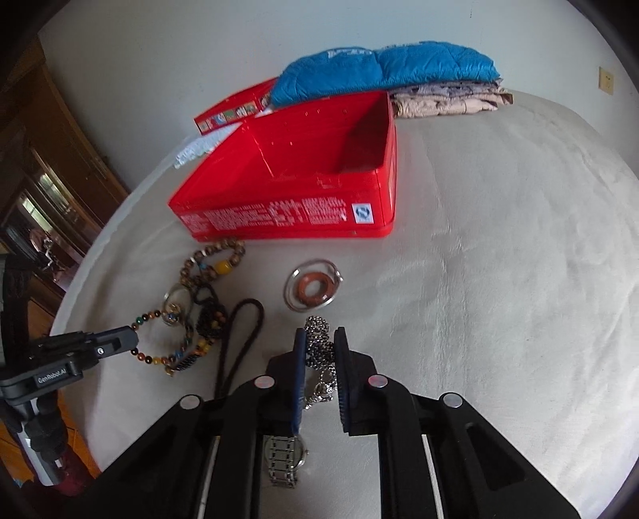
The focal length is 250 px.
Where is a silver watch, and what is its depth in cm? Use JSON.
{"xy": [284, 454], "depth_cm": 12.6}
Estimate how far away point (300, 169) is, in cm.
32.4
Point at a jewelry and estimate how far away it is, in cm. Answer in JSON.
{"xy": [322, 271], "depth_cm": 20.8}
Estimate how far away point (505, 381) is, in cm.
11.5
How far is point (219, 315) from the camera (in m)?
0.20
